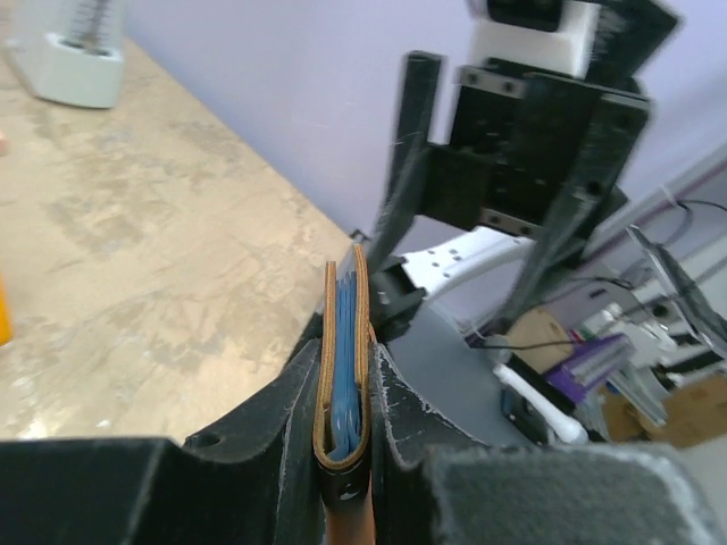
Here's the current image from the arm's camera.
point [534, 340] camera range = 35 inches
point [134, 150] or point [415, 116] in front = Point [415, 116]
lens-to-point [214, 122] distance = 29 inches
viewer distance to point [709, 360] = 52 inches
